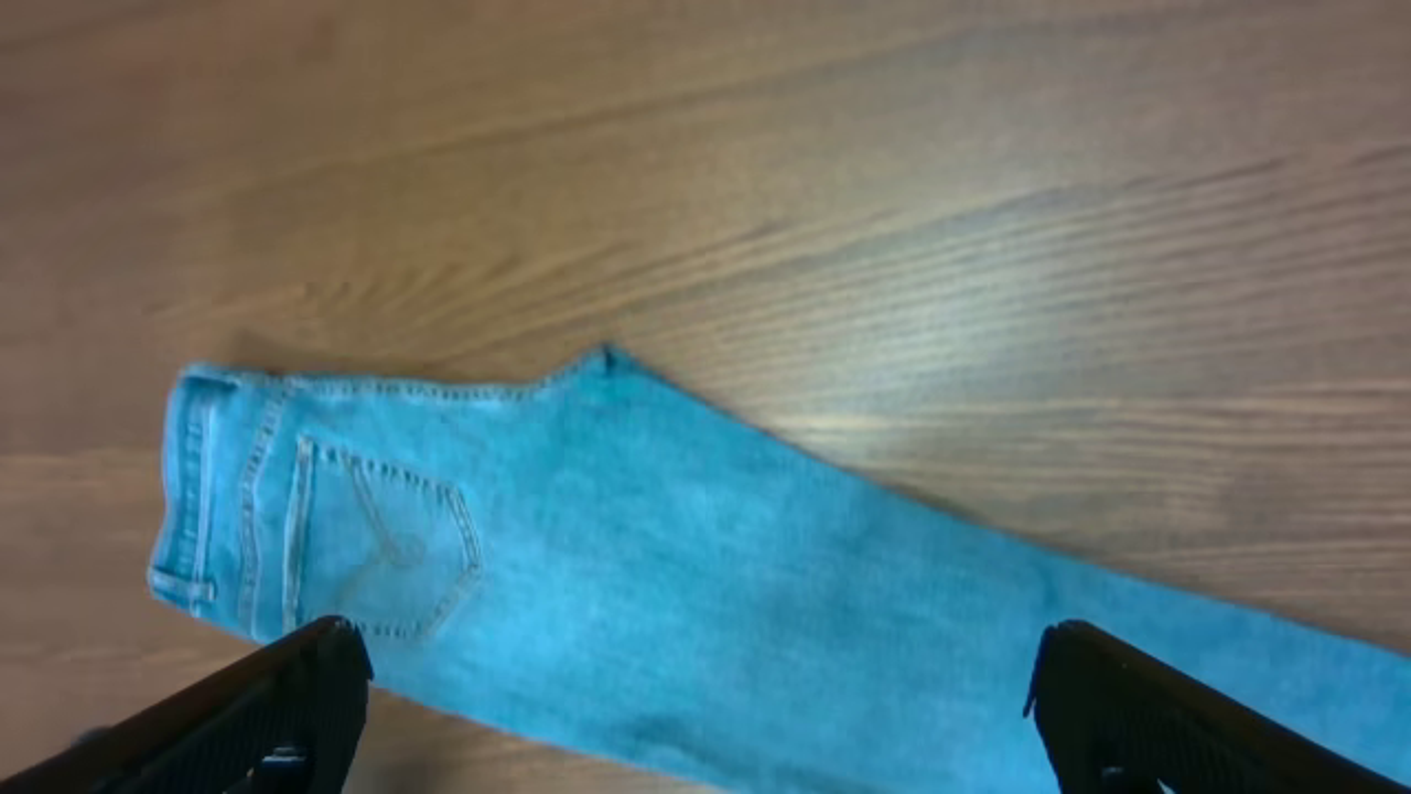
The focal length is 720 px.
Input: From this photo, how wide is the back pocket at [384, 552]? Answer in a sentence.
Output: The back pocket at [384, 552] has a width of 14 centimeters.
